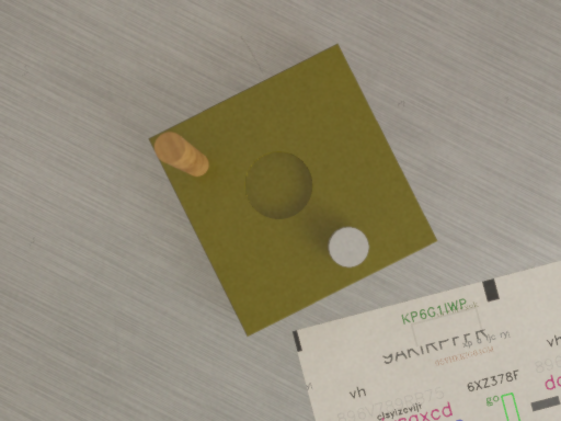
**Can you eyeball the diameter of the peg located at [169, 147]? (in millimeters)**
10 millimetres

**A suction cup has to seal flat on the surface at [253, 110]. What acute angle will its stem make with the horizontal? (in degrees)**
90 degrees

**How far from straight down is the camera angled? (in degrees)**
1 degree

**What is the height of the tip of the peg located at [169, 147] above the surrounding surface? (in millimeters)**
66 millimetres

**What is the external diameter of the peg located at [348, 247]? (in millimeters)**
16 millimetres

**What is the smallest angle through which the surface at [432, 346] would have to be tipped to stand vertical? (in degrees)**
90 degrees

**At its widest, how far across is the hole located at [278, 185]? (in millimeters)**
28 millimetres

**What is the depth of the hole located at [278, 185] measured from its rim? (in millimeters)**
3 millimetres

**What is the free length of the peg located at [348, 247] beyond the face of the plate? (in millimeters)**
8 millimetres

